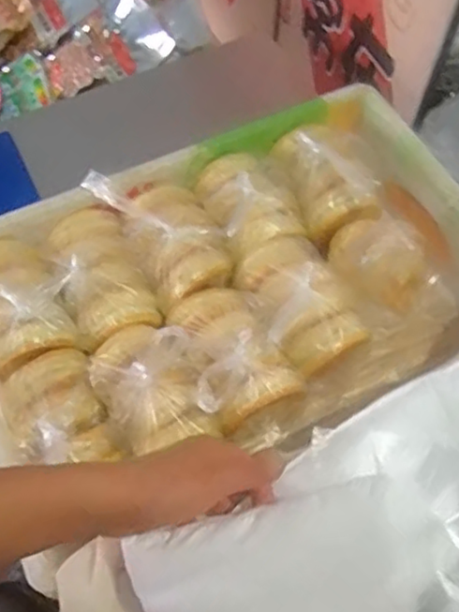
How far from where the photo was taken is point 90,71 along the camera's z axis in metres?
1.104

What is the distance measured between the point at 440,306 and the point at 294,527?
0.471m

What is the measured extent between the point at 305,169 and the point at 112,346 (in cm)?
33.3

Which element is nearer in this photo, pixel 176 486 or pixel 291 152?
pixel 176 486

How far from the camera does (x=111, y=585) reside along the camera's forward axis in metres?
0.539

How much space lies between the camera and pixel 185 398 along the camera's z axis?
2.188 ft

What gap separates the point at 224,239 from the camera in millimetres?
801

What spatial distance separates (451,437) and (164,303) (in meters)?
0.335

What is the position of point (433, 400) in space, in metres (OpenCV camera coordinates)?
(0.179, 0.083, 0.594)

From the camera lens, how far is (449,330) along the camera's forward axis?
0.839 m

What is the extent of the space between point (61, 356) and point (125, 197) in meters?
0.217

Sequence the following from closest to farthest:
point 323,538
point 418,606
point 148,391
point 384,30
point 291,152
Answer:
point 323,538 < point 418,606 < point 148,391 < point 291,152 < point 384,30

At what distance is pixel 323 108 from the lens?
0.870 meters

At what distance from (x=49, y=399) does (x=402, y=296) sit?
1.382 ft

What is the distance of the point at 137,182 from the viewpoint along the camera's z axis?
800 millimetres

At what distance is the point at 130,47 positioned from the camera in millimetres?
1150

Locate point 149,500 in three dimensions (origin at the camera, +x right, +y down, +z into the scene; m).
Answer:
(-0.056, 0.134, 0.458)

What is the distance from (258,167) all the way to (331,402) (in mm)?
305

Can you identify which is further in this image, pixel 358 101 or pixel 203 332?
pixel 358 101

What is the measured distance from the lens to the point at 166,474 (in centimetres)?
46.3

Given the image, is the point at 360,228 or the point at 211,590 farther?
the point at 360,228

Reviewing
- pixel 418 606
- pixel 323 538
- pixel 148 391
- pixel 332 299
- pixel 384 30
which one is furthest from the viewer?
pixel 384 30

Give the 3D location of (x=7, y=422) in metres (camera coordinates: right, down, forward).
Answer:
(-0.228, 0.119, 0.671)
